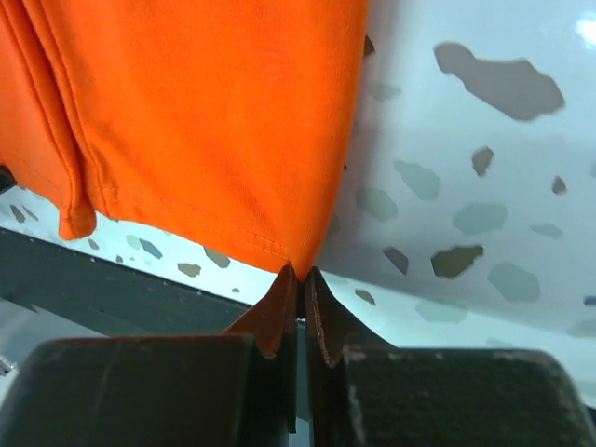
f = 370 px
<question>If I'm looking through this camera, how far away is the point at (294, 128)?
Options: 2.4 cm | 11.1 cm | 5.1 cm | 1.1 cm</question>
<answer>11.1 cm</answer>
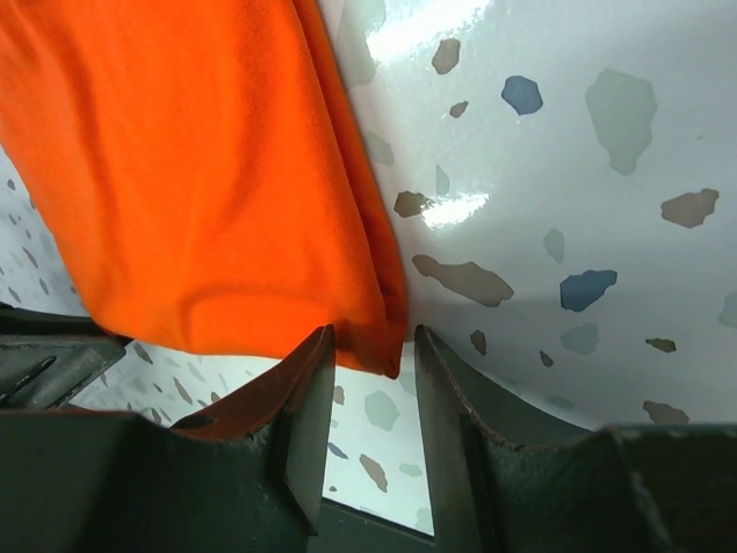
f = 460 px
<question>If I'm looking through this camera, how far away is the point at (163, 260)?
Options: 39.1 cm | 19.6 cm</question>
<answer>19.6 cm</answer>
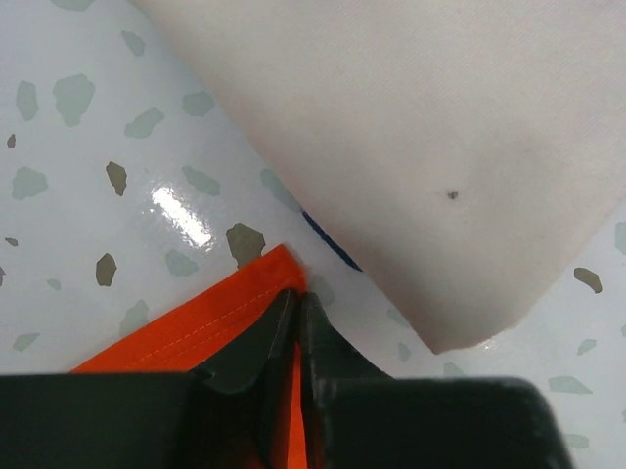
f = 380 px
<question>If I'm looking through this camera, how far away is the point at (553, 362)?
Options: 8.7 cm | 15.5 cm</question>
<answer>15.5 cm</answer>
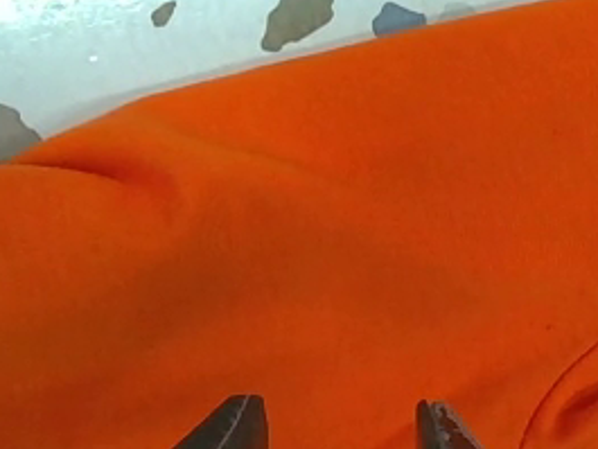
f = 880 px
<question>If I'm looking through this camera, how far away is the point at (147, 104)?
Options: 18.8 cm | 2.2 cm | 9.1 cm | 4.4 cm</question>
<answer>18.8 cm</answer>
